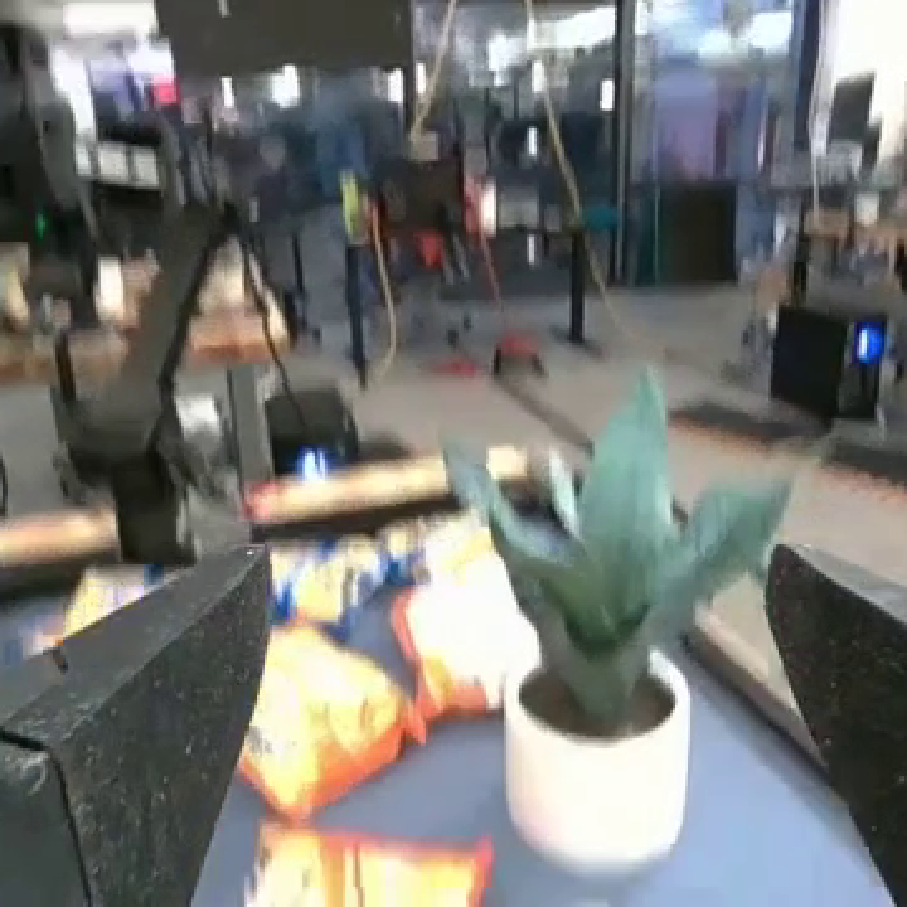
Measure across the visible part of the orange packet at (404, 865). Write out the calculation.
Real size ≈ 10.7 cm
Edge pixels: (258, 865), (490, 865)
Apparent size = 490 - 258 = 232 px
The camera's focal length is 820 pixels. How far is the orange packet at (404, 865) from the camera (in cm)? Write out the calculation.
Distance = focal length * real size / apparent size = 820 * 10.7 / 232 = 37.8 cm
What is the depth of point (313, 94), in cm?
379.8
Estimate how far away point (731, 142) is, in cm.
487.4
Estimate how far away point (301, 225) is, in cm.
389.6
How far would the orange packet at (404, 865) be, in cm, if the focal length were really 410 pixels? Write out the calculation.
Distance = focal length * real size / apparent size = 410 * 10.7 / 232 = 18.9 cm
